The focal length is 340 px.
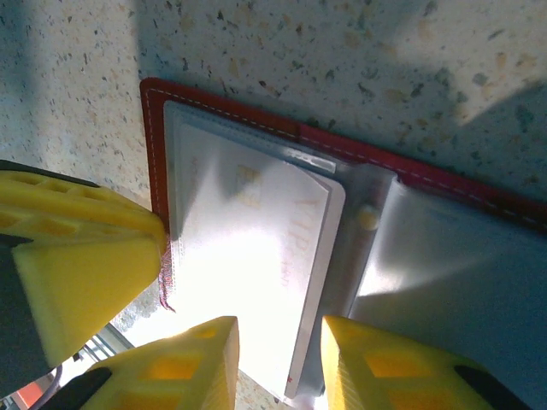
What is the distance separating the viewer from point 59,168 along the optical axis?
0.190 meters

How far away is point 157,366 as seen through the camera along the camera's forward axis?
0.070 m

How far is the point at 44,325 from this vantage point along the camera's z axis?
0.083 m

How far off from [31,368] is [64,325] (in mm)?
13

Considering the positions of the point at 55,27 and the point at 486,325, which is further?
the point at 55,27

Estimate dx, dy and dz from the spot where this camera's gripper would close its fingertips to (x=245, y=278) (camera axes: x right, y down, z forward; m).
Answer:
(-0.011, -0.013, 0.013)

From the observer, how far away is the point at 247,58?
0.085 metres

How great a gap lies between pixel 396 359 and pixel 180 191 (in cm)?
7.8

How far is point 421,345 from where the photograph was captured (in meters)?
0.071

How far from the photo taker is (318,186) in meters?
0.077

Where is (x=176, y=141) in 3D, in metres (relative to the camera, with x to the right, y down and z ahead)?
(-0.030, -0.020, 0.101)

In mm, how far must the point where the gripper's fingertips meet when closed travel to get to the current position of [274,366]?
31

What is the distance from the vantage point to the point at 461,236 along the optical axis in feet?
0.206

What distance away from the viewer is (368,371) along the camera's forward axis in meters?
0.062

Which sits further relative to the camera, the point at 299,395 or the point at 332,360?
the point at 299,395

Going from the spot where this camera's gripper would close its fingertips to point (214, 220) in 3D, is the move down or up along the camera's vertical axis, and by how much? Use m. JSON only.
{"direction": "up", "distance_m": 0.031}

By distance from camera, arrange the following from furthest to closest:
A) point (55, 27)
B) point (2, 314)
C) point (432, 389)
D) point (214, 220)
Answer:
1. point (55, 27)
2. point (214, 220)
3. point (2, 314)
4. point (432, 389)

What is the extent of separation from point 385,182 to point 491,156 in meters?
0.020

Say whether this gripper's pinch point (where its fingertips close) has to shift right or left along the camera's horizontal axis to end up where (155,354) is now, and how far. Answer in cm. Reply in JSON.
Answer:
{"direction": "left", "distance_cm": 2.6}

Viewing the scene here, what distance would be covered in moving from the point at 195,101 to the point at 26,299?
67 mm

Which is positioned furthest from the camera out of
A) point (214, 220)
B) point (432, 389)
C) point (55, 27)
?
point (55, 27)

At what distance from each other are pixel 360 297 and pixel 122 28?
113mm

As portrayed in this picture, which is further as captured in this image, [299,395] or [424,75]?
[299,395]

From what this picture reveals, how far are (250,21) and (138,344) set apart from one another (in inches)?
8.66

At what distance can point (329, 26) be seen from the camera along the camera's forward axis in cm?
7.0

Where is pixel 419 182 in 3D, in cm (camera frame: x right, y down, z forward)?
(2.9, -0.5, 6.7)

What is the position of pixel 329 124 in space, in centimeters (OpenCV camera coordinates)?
(1.3, -2.0, 7.9)
